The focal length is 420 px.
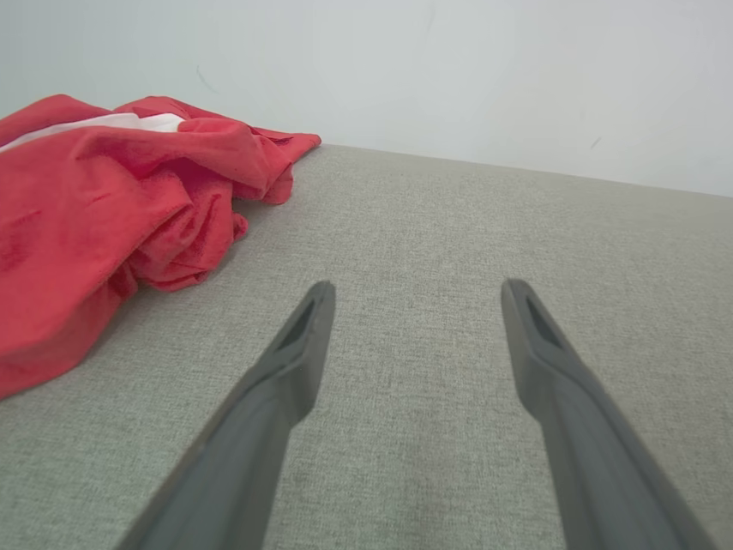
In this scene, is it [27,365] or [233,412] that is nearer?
[233,412]

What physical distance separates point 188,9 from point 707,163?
30.77 inches

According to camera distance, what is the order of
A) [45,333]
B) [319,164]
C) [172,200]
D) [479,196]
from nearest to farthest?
[45,333]
[172,200]
[479,196]
[319,164]

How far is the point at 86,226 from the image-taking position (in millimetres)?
200

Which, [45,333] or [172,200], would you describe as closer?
[45,333]

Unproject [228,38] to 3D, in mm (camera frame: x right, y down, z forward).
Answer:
(-190, -327, 585)

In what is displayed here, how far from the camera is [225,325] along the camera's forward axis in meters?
0.23

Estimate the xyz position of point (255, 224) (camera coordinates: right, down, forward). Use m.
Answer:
(-0.080, -0.037, 0.310)

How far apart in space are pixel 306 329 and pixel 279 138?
379mm

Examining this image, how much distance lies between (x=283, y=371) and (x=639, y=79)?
0.66 m

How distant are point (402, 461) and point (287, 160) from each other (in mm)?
311

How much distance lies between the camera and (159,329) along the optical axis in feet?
0.76

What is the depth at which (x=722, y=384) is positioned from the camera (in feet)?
0.66

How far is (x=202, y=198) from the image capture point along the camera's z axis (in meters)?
0.25

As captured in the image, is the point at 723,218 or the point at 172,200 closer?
the point at 172,200

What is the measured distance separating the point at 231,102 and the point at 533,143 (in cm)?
45.4

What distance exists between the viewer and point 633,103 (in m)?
0.54

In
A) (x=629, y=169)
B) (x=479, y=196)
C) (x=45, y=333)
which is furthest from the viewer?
(x=629, y=169)

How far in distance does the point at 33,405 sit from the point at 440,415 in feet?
0.62

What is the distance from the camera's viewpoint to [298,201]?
34.0 centimetres

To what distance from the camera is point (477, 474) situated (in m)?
0.17

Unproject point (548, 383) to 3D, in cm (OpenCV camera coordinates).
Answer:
(3.4, 2.1, 7.5)

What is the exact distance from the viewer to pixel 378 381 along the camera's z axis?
206mm
